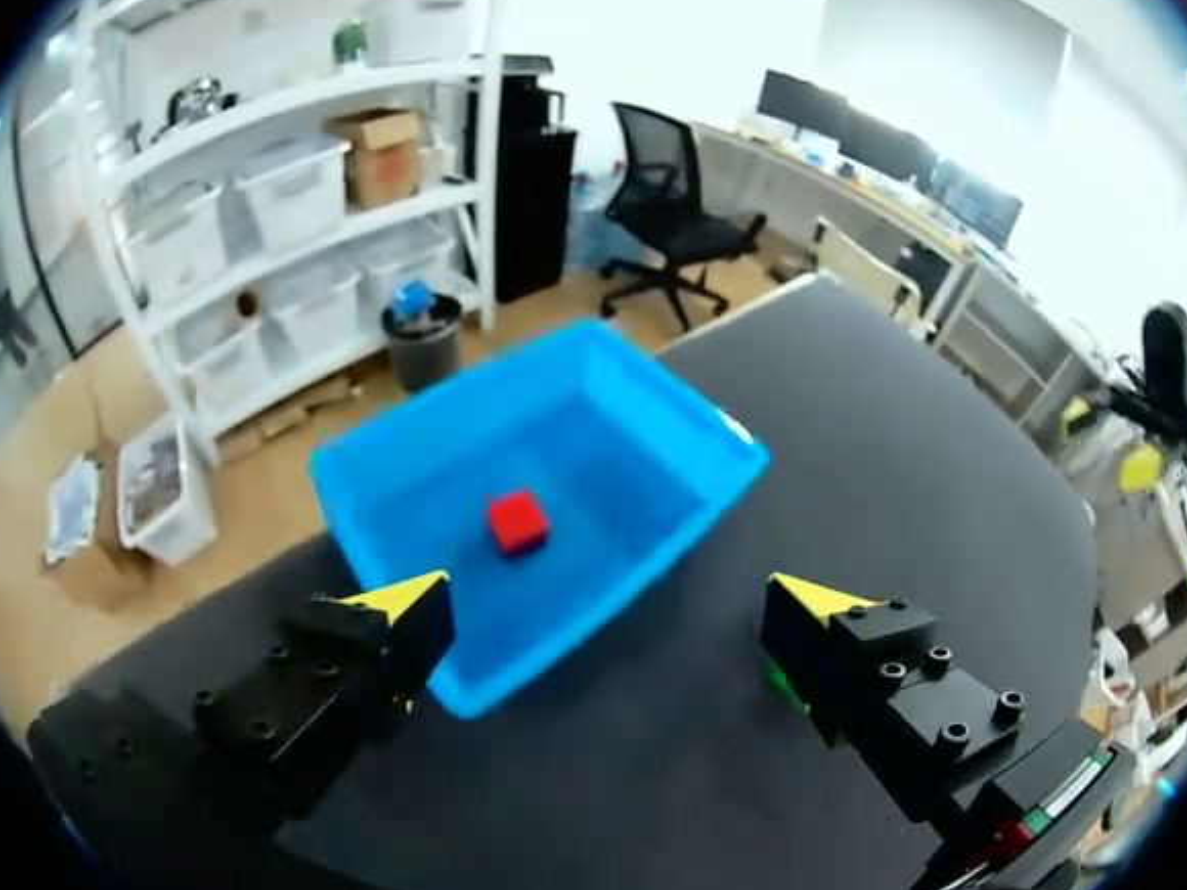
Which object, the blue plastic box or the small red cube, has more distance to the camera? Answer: the blue plastic box
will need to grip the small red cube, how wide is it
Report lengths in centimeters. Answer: approx. 3.2cm
